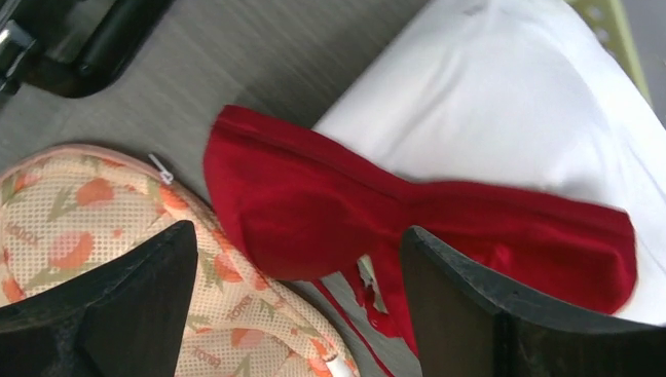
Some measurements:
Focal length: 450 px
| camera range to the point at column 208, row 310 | 322 mm |
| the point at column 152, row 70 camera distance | 284 mm |
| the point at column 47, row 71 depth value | 235 mm |
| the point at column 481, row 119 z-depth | 241 mm |
